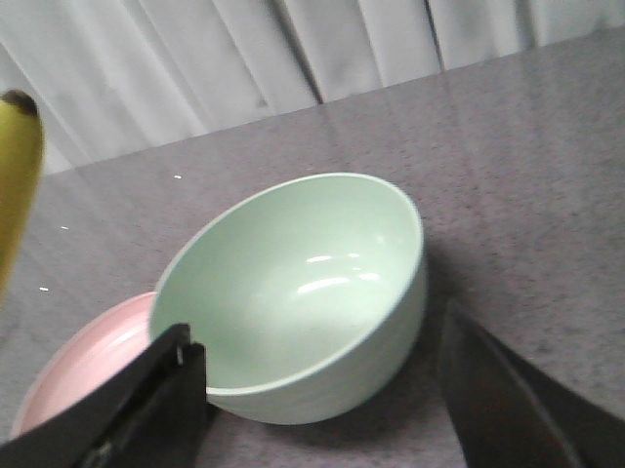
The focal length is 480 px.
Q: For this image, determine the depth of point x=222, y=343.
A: Around 36.7 cm.
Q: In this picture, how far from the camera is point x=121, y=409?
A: Around 7.7 cm.
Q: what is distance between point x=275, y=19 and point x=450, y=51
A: Around 25.3 cm.
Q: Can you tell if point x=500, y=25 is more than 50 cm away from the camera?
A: Yep.
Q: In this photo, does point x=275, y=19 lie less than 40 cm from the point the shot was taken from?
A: Nope.
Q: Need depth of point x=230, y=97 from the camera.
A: Around 80.5 cm.
